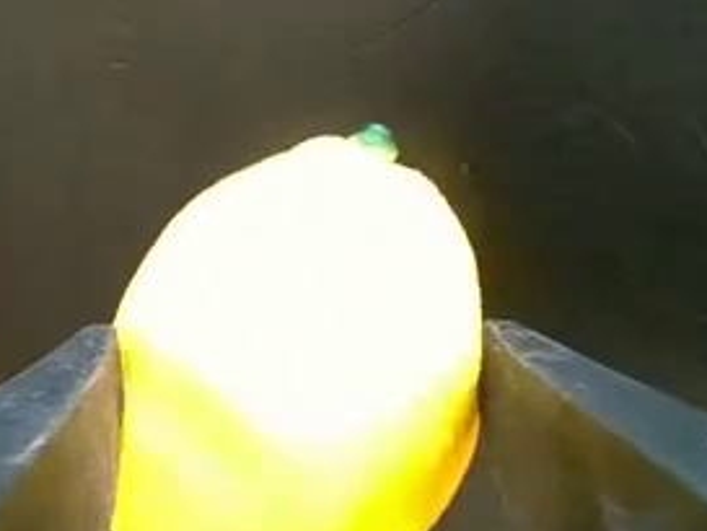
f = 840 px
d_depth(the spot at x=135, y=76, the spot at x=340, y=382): 0.039 metres
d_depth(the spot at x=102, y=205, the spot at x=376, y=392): 0.045 metres
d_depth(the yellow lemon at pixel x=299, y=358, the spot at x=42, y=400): 0.020 metres
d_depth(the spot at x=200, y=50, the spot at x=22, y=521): 0.070 metres
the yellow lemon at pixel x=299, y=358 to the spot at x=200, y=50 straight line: 0.062 metres
